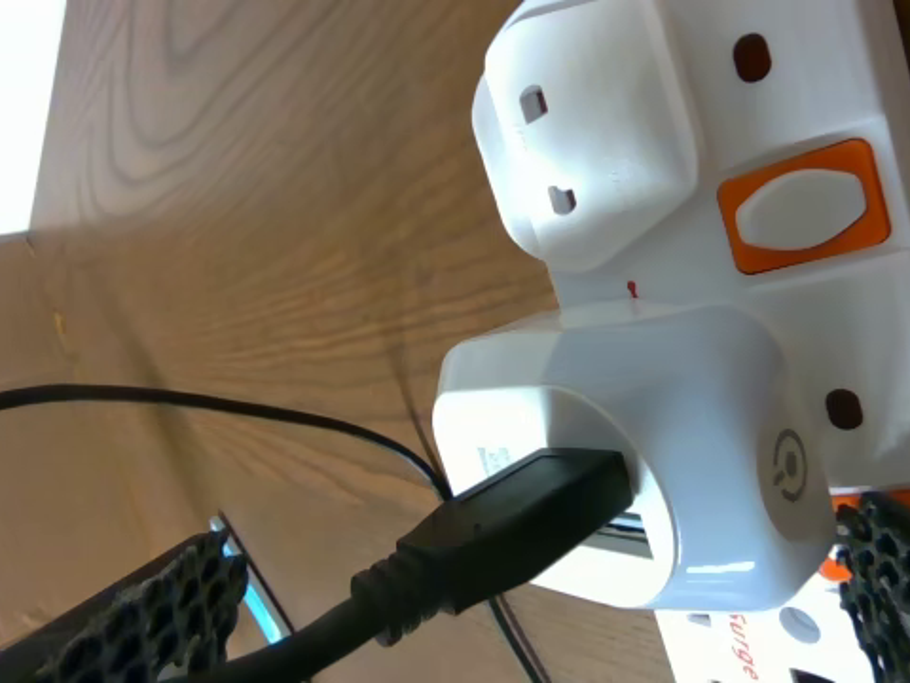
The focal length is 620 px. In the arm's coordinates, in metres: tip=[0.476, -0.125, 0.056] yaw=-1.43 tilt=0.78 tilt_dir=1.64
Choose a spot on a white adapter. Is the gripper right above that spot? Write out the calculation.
White adapter: at (675, 437)
Spot straight below the gripper: (554, 537)
Error right in the picture ≈ 0.019 m
Error up in the picture ≈ 0.026 m
Picture right, in the arm's axes = (cos(yaw), sin(yaw)) = (cos(-1.43), sin(-1.43)) = (0.140, -0.990)
Picture up, in the arm's axes = (-sin(yaw), cos(yaw)) = (0.990, 0.140)
Move = error right × picture right + error up × picture up = 0.019 × (0.140, -0.990) + 0.026 × (0.990, 0.140) = (0.028, -0.015) m
New position = tip + move = (0.476, -0.125) + (0.028, -0.015) = (0.504, -0.140) m
Length of the move = √(0.028² + (-0.015)²) = 0.032 m
Lined up (within 0.02 m)? 0.032 ≥ 0.02, so no
